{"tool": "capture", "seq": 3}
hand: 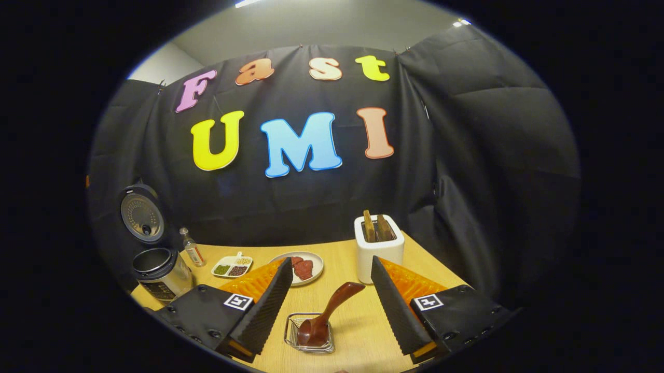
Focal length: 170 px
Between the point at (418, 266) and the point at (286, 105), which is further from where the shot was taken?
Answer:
the point at (286, 105)
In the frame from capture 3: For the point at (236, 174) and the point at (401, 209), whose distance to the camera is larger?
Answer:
the point at (401, 209)
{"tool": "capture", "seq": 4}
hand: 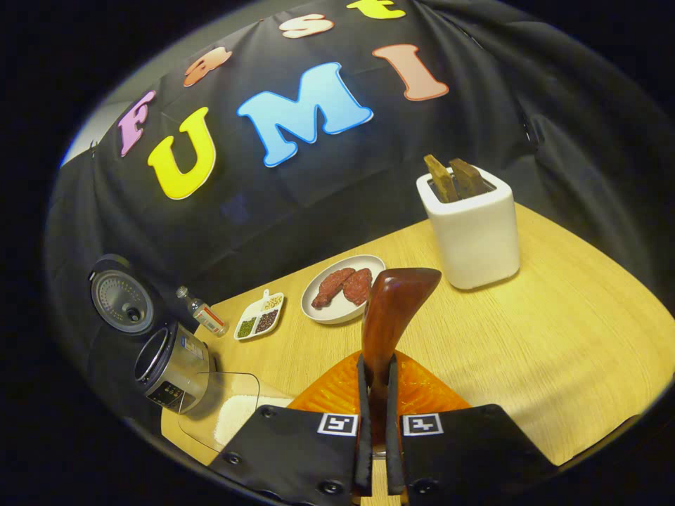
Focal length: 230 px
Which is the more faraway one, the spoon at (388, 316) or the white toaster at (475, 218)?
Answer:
the white toaster
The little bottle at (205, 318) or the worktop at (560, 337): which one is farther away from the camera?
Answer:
the little bottle
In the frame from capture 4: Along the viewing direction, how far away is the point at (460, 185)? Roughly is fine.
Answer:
10 in
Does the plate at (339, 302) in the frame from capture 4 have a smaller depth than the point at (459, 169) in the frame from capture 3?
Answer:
yep
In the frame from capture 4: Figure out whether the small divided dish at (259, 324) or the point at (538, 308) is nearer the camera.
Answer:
the point at (538, 308)
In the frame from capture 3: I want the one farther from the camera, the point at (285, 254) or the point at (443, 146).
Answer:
the point at (443, 146)
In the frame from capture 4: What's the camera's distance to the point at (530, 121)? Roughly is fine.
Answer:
16 in
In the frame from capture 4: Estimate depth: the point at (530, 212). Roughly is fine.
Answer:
14 in
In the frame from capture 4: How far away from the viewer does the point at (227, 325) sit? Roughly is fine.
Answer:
24 in
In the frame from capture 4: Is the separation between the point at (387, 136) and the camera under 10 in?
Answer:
nope
